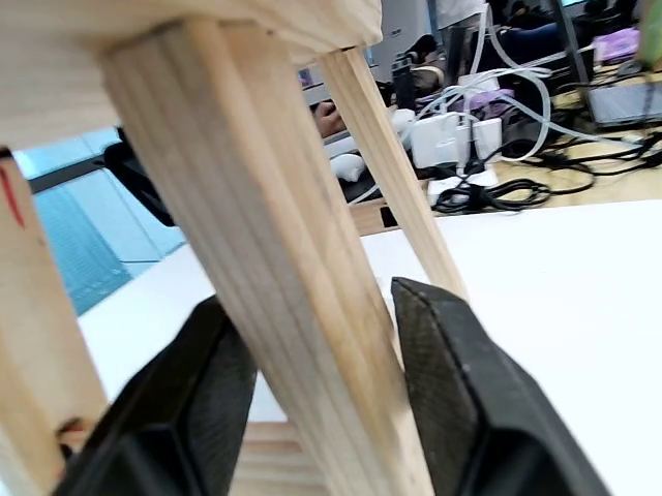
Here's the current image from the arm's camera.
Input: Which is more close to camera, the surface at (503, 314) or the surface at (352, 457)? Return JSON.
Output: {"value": "surface at (352, 457)"}
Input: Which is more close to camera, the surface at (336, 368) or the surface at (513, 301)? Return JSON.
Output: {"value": "surface at (336, 368)"}
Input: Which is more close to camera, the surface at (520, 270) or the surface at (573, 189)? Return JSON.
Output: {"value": "surface at (520, 270)"}
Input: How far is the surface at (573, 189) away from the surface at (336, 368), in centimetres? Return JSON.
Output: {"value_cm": 47.5}
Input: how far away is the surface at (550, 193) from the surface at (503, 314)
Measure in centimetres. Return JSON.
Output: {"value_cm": 25.0}
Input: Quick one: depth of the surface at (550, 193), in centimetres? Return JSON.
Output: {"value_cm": 40.8}
